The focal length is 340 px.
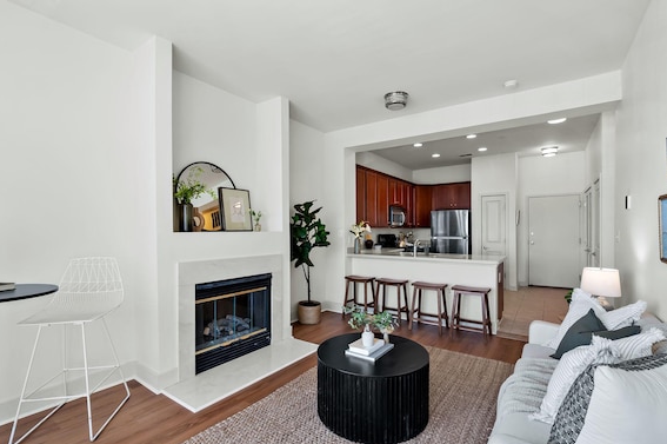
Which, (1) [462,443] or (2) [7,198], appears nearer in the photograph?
(1) [462,443]

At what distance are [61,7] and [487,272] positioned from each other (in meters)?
4.74

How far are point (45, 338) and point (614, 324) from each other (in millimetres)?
3814

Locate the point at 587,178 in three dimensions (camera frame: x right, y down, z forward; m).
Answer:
(4.33, -0.74, 5.85)

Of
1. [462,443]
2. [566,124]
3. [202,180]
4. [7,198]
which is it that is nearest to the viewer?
[462,443]

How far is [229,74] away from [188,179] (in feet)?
3.61

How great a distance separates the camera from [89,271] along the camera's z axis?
273 centimetres

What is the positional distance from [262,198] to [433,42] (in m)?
2.39

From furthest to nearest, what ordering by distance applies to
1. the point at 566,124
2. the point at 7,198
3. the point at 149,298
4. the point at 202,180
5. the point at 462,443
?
the point at 566,124 → the point at 202,180 → the point at 149,298 → the point at 7,198 → the point at 462,443

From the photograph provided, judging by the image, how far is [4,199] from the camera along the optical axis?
2.34m

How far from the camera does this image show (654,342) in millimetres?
1423

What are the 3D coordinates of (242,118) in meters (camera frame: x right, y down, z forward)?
(-1.05, -1.19, 4.03)

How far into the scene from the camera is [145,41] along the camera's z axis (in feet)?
9.47

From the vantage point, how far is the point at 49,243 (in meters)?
2.53

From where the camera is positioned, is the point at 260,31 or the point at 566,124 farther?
the point at 566,124

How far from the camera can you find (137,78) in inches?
117

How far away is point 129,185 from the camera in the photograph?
2.96 metres

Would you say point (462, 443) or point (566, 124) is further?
point (566, 124)

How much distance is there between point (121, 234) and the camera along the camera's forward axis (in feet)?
9.63

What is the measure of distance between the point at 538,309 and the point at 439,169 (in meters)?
3.79

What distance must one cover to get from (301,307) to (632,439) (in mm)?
3818

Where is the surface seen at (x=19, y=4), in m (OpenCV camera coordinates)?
(-2.17, -1.50, 2.44)

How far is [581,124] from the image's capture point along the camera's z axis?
4739mm
